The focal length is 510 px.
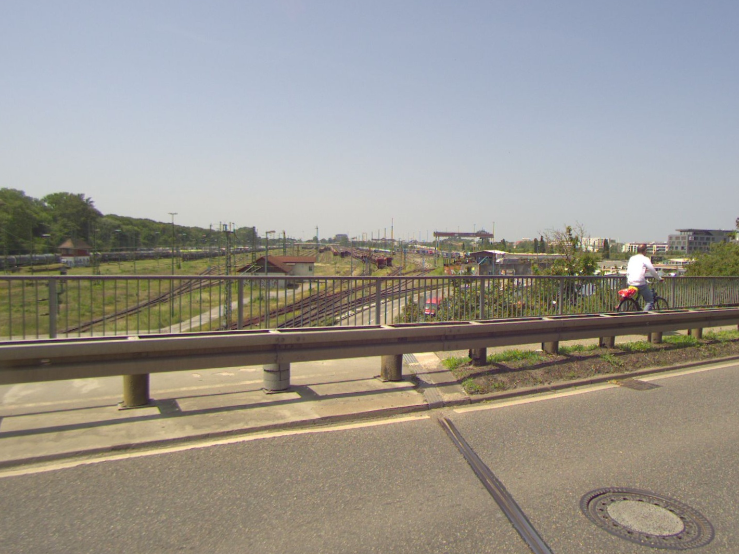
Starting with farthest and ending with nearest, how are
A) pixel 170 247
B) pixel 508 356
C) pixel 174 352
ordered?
pixel 170 247, pixel 508 356, pixel 174 352

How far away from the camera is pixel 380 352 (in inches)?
226

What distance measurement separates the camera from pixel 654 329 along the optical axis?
850 cm

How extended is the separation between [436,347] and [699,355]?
16.5ft

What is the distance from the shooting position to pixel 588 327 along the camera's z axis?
7.31 meters

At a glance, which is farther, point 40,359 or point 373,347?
point 373,347

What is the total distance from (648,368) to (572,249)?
1388 centimetres

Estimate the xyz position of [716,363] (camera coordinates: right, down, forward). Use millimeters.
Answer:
(5577, 1336, 7786)

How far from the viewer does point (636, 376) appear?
6838 mm

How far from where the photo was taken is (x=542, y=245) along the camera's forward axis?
20.4 meters

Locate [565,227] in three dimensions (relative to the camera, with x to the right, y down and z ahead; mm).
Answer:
(8095, -1964, 20410)

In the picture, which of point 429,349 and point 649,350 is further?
point 649,350

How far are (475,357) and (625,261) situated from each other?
16.5 ft

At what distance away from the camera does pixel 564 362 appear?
22.6ft

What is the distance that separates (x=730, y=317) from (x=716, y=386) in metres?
3.98

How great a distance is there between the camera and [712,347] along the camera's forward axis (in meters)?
8.43

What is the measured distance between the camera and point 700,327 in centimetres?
1017

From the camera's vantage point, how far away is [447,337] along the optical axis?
6.19 meters

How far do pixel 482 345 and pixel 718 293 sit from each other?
1330 cm

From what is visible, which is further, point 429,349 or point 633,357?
point 633,357

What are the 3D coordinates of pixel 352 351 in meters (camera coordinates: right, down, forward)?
(-0.17, 0.78, 5.65)

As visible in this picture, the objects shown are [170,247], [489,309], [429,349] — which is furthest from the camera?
[170,247]

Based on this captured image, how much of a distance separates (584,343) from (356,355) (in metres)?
4.35
